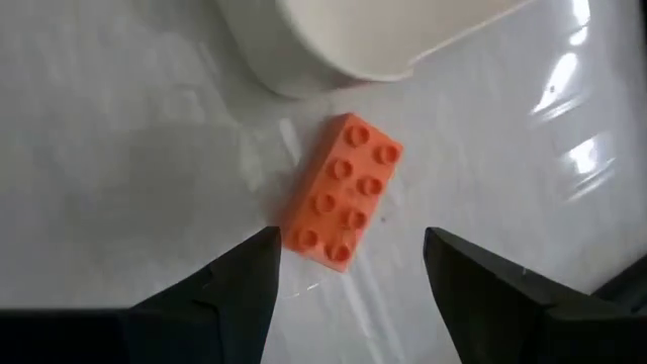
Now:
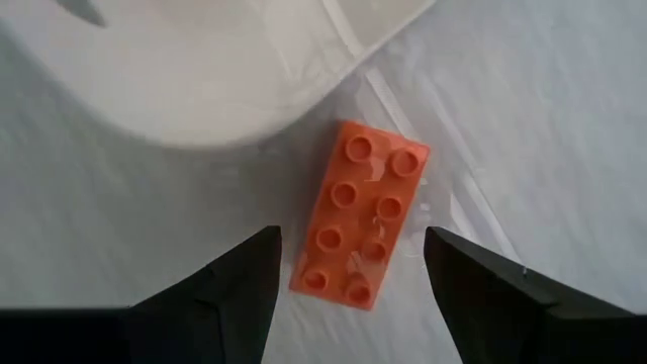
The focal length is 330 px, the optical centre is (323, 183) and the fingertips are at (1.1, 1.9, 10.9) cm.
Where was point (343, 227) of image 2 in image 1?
[338, 195]
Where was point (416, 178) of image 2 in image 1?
[392, 167]
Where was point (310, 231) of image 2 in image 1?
[311, 195]
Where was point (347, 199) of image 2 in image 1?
[344, 173]
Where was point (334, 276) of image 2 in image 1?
[324, 236]
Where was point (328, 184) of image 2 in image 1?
[332, 159]
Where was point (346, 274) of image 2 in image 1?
[333, 235]
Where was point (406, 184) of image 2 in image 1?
[387, 170]
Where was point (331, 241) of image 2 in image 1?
[327, 204]
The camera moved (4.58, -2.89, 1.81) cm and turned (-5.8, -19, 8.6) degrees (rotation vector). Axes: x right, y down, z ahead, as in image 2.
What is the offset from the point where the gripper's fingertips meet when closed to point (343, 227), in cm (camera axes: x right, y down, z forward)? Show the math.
Same point in image 1: (338, 195)
Lens distortion: small
Without the rotation = (338, 195) rotated by (5.8, 19, -8.6) degrees = (453, 150)
Disparity in x = 453 − 343 = 110 px
Pixels from centre = 453 − 323 = 130 px
Depth = (focal length × move right − pixels from centre × move ahead) / disparity = (330 × 4.58 − 130 × 1.81) / 110 = (1511.4 − 235.3) / 110 = 1276.1 / 110 = 11.6 cm
Right of the camera = (x − centre x) × depth / focal length = (343 − 323) × 11.6 / 330 = 0.7 cm
Down from the camera = (y − centre y) × depth / focal length = (227 − 183) × 11.6 / 330 = 1.5 cm
Offset = (right, down, depth) − fingertips = (0.7, 1.5, 11.6) − (1.1, 1.9, 10.9) = (-0.4, -0.4, 0.7) cm
If I closed now, would that point be between the fingertips? maybe
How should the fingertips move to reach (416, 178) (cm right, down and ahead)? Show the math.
Same point in image 1: (392, 167)
Lens distortion: small
Without the rotation = (392, 167) rotated by (5.8, 19, -8.6) degrees = (515, 108)
Disparity in x = 515 − 416 = 99 px
Pixels from centre = 515 − 323 = 192 px
Depth = (focal length × move right − pixels from centre × move ahead) / disparity = (330 × 4.58 − 192 × 1.81) / 99 = (1511.4 − 347.52) / 99 = 1163.88 / 99 = 11.8 cm
Right of the camera = (x − centre x) × depth / focal length = (416 − 323) × 11.8 / 330 = 3.3 cm
Down from the camera = (y − centre y) × depth / focal length = (178 − 183) × 11.8 / 330 = -0.2 cm
Offset = (right, down, depth) − fingertips = (3.3, -0.2, 11.8) − (1.1, 1.9, 10.9) = (2.2, -2.1, 0.9) cm
If I closed now, would that point be between the fingertips? maybe
